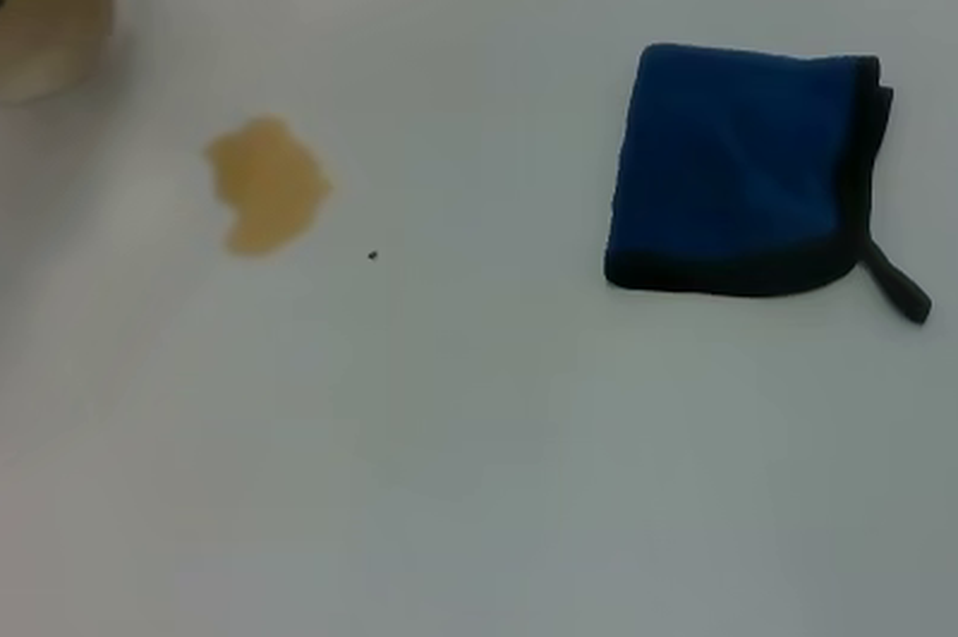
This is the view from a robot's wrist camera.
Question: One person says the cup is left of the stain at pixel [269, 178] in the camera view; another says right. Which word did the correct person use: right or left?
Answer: left

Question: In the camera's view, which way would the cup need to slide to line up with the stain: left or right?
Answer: right

